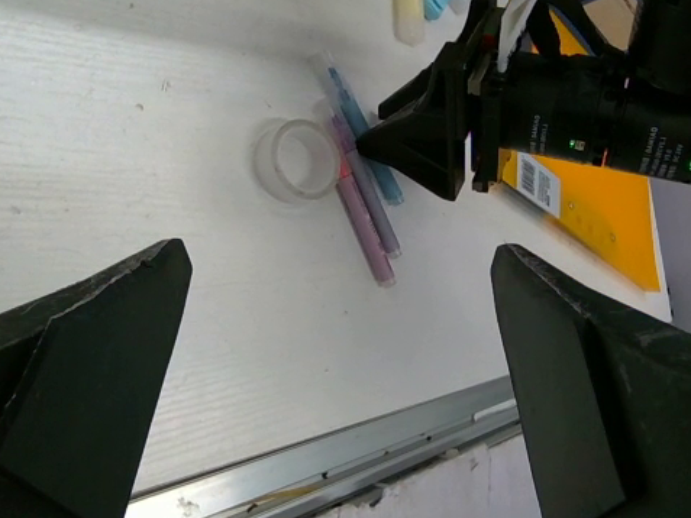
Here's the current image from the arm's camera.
(1) In a top-to-bottom list of what's in the photo, would the purple pen at [348, 191] be placed after the blue pen at [338, 90]?
Solution: Yes
(2) If a horizontal line swept up the image from its bottom edge, which would it touch first, the blue pen at [338, 90] or the purple pen at [348, 191]?
Solution: The purple pen
